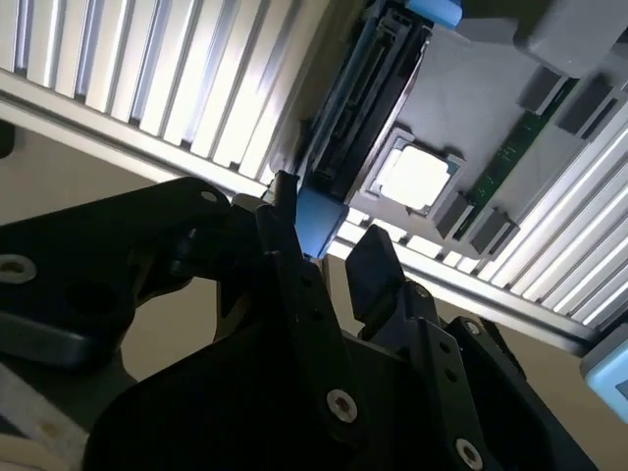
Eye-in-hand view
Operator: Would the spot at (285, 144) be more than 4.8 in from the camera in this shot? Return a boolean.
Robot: true
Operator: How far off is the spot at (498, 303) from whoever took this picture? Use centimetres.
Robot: 39.0 cm
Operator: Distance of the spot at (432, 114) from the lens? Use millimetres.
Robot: 281 mm
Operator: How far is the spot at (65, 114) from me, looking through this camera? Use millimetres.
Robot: 298 mm
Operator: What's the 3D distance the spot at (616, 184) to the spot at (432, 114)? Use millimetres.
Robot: 172 mm
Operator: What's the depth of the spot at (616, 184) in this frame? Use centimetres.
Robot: 31.5 cm
